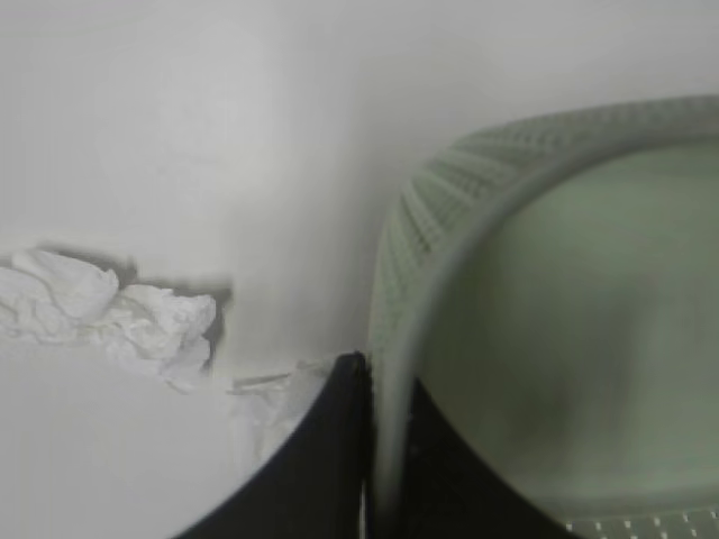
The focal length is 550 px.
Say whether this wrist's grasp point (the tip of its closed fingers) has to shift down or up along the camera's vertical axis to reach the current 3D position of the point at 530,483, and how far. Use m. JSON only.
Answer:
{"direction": "down", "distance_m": 0.038}

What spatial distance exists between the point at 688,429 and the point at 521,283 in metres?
0.072

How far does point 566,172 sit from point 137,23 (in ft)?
0.561

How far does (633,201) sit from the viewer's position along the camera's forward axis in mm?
152

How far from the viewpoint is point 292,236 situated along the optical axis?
24.0cm

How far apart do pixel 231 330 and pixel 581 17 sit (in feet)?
0.653

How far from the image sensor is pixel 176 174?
0.755ft

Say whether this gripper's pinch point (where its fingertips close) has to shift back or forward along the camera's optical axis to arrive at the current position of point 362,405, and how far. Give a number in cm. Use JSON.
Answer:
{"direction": "back", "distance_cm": 2.2}

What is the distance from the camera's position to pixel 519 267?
6.16 inches

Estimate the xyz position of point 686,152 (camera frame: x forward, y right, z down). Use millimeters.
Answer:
(146, 85, -27)

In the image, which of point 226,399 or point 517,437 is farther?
point 226,399

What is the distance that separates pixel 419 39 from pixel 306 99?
5.2 centimetres

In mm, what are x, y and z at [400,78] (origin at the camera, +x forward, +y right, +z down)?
(228, 15, -73)

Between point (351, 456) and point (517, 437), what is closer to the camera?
point (351, 456)

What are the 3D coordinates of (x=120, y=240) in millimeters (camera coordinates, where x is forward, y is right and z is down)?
(234, -102, -6)

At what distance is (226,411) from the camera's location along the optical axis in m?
0.255

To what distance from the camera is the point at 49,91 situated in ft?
0.716

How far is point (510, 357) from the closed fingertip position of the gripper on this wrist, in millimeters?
60

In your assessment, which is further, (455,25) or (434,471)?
(455,25)

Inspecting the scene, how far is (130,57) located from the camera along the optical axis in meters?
0.218

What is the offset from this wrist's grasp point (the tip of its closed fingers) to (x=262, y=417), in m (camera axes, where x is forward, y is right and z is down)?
(0.133, -0.048, 0.042)

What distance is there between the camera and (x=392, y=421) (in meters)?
0.090

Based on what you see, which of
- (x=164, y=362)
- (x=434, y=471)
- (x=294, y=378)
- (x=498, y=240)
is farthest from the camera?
(x=294, y=378)

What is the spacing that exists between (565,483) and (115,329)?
7.03 inches

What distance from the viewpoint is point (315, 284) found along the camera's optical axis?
24.5 centimetres

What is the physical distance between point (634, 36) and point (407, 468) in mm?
223

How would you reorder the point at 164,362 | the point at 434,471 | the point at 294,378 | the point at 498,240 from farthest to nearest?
the point at 294,378 → the point at 164,362 → the point at 498,240 → the point at 434,471
